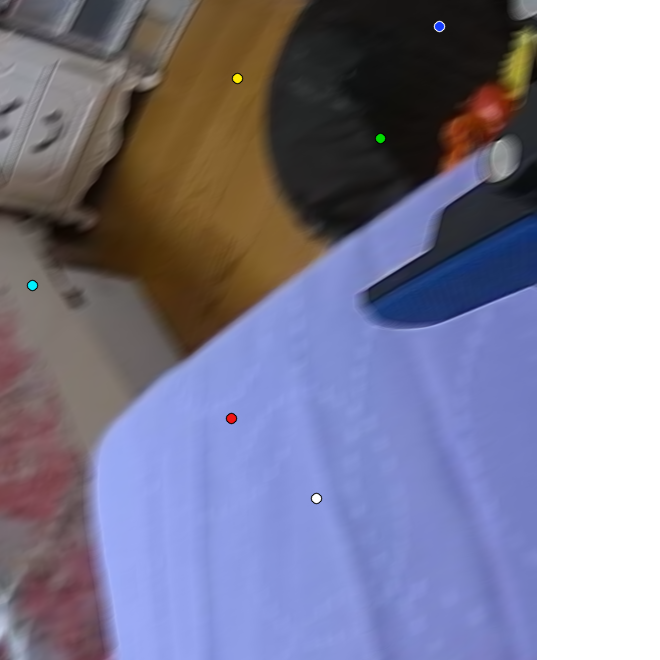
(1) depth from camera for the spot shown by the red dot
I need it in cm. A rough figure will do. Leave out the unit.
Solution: 27
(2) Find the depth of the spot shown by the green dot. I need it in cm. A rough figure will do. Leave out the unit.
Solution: 39
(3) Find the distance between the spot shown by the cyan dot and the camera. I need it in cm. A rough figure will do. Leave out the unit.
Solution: 130
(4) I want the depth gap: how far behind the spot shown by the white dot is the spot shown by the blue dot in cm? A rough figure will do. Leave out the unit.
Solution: 18
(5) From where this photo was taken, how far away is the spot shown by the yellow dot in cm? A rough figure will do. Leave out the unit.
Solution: 143
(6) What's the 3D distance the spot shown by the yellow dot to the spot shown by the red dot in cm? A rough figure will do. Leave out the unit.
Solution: 135
